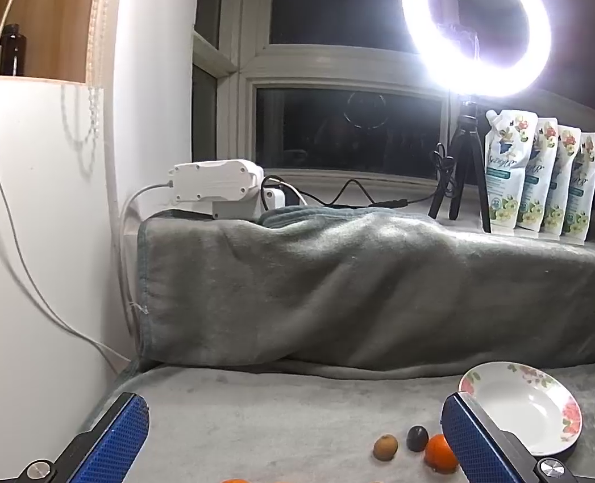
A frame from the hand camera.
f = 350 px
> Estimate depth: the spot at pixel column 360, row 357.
roughly 17.8in
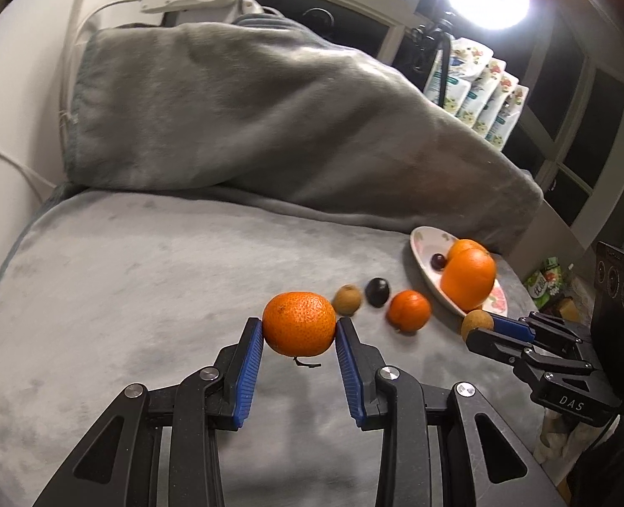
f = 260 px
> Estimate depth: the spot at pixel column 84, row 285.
roughly 5.7in
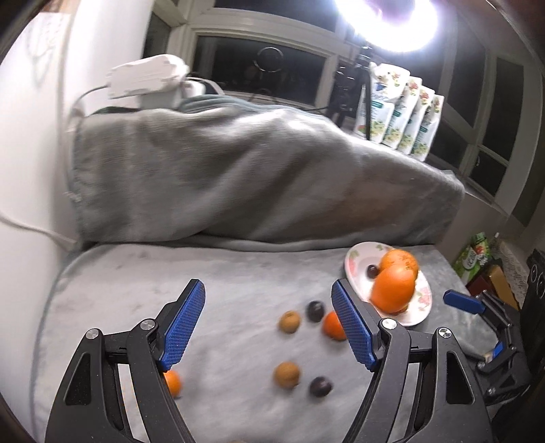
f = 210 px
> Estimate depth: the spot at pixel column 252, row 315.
roughly 9.5in
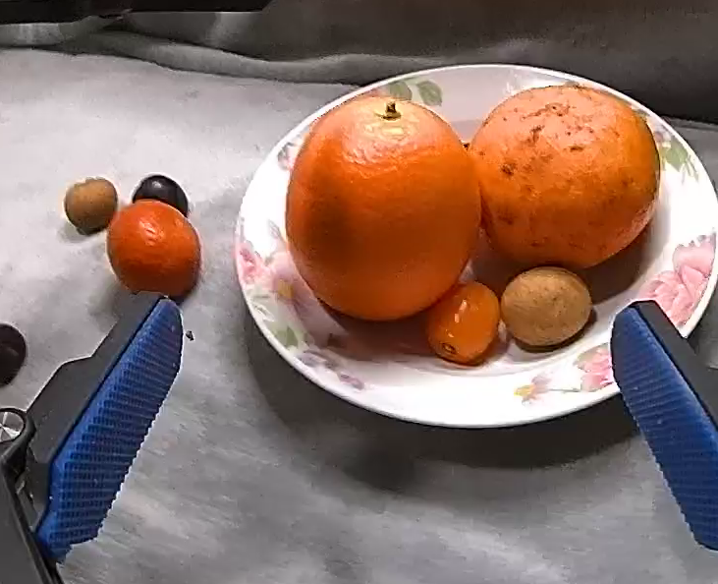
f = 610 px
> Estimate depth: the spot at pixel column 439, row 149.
roughly 6.8in
